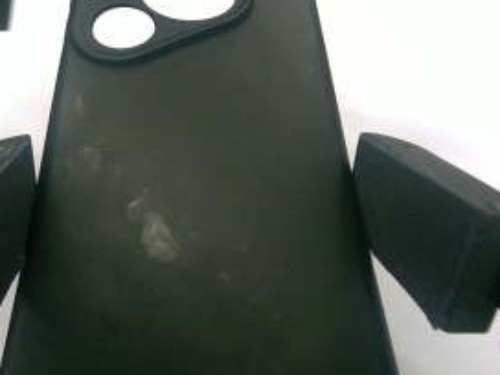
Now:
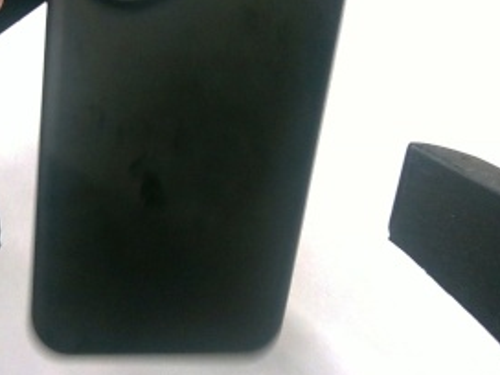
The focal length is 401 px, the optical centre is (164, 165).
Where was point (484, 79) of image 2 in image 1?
[389, 39]
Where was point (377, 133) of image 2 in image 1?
hidden
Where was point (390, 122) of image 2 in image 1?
hidden
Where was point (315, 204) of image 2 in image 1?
hidden
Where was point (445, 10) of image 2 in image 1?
out of view
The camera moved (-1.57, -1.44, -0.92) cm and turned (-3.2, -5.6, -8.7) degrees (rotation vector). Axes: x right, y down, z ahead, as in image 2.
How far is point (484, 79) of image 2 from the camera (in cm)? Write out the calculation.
In image 1: (389, 39)
Lens distortion: small
With the camera's turn undone = (389, 39) rotated by (3.2, 5.6, 8.7) degrees = (468, 47)
Shift in y = 47 − 79 = -32 px
Pixels from centre = 47 − 165 = -118 px
Depth = (focal length × move down − pixels from centre × move ahead) / shift = (401 × (-1.44) − (-118) × (-0.92)) / (-32) = (-577.44 − 108.56) / (-32) = -686 / (-32) = 21.4 cm
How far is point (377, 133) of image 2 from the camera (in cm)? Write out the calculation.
In image 1: hidden, so can't triangulate
Depth ≈ 21.2 cm
